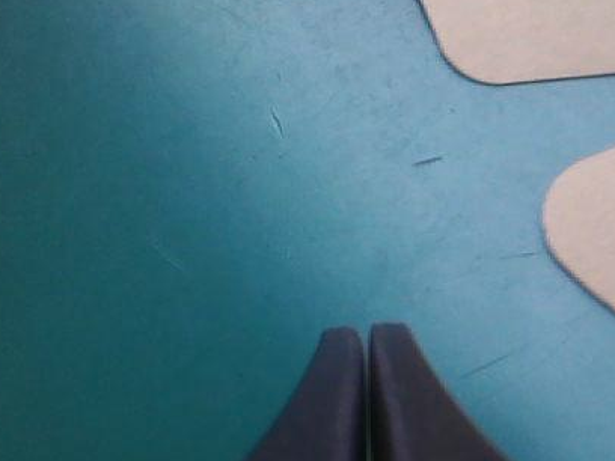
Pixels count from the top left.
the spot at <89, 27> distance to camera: 259 mm
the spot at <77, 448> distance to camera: 224 mm
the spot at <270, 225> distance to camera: 227 mm
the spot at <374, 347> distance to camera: 108 mm
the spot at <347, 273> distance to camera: 219 mm
